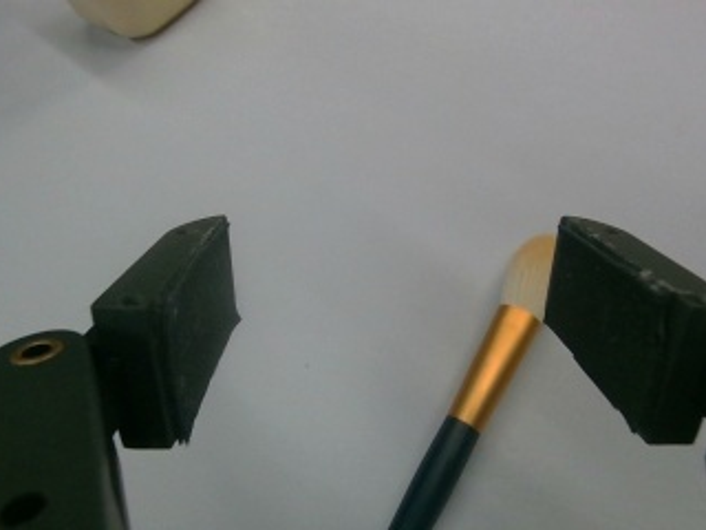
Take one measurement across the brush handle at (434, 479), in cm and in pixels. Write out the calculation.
Actual span ≈ 1.2 cm
Opposite edges: (417, 470), (452, 488)
Span in the image = √((452 - 417)² + (488 - 470)²) = 39 px
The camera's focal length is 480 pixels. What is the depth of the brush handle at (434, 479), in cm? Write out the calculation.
Depth = focal length × actual span / span in the image = 480 × 1.2 / 39 = 14.8 cm
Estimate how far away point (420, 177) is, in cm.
22.1
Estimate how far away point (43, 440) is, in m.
0.054
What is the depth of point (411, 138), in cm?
23.5
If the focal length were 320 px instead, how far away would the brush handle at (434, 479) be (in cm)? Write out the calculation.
Depth = focal length × actual span / span in the image = 320 × 1.2 / 39 = 9.8 cm
